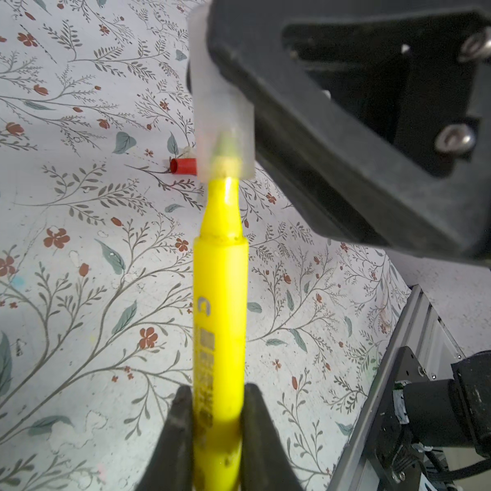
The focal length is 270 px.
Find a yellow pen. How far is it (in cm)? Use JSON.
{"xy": [219, 244], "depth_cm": 6.6}
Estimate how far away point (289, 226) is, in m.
0.390
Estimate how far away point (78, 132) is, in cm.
25.4
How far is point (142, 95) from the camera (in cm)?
32.8
